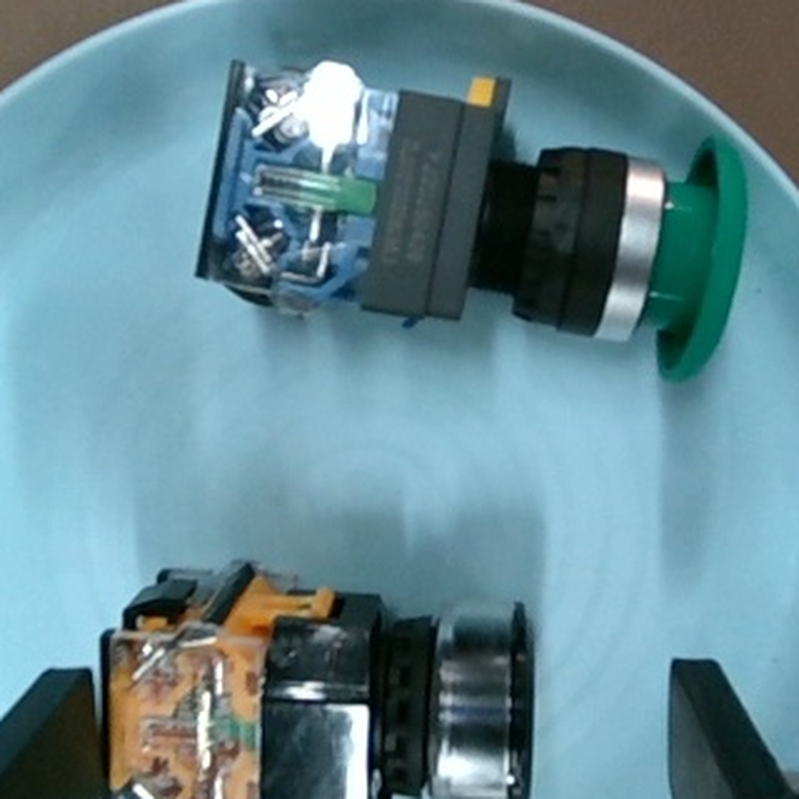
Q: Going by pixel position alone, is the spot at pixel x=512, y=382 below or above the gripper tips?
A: Above
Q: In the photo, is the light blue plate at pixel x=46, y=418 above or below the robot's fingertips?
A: Above
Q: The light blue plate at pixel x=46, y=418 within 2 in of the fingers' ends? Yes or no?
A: No
